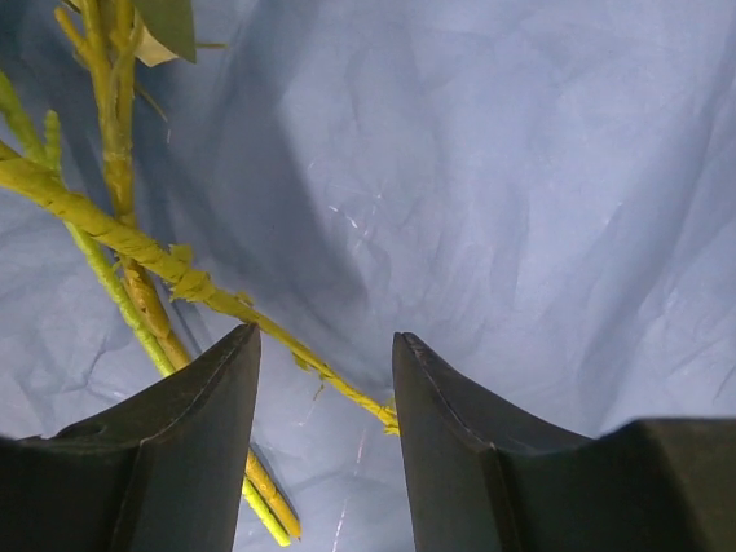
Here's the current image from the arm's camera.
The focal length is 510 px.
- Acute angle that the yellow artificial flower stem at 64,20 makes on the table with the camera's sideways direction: 66 deg
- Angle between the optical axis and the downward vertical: 29 deg
